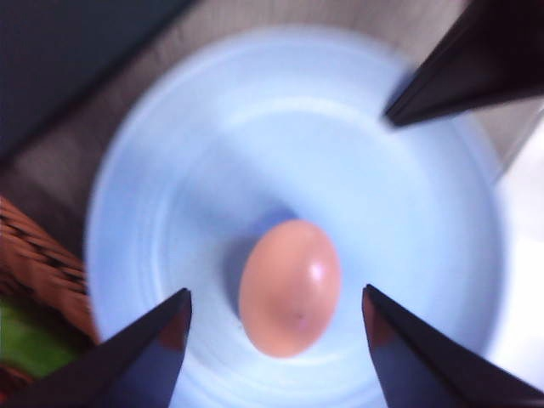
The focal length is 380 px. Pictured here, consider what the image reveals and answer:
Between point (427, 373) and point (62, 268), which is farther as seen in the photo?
point (62, 268)

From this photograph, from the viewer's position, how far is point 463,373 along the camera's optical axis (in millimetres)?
77

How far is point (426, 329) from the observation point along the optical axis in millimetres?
97

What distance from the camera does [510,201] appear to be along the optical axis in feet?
0.973

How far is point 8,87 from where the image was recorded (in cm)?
25.5

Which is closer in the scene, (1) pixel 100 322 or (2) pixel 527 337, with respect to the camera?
(1) pixel 100 322

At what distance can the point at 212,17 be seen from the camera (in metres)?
0.290

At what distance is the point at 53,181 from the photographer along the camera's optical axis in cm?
25.0

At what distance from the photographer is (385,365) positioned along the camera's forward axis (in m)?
0.106

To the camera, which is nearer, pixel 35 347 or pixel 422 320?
pixel 422 320

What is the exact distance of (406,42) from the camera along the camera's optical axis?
12.49 inches

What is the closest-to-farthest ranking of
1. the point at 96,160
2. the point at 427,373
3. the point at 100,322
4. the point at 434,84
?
the point at 427,373
the point at 434,84
the point at 100,322
the point at 96,160

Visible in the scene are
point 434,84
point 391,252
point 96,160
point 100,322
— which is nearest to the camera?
point 434,84

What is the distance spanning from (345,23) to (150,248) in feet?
0.756

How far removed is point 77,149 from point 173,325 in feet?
0.645

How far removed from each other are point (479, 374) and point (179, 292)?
0.084 meters

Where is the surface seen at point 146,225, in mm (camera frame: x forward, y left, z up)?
(211, 74, -12)

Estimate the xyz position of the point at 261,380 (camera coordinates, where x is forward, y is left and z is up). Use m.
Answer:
(0.206, 0.011, -0.094)

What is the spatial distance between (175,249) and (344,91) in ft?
0.434

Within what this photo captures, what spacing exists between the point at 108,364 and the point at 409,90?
0.152 metres

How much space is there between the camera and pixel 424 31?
322 millimetres

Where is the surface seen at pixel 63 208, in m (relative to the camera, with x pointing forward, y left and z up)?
(0.247, 0.139, -0.003)

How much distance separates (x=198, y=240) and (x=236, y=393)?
0.272ft
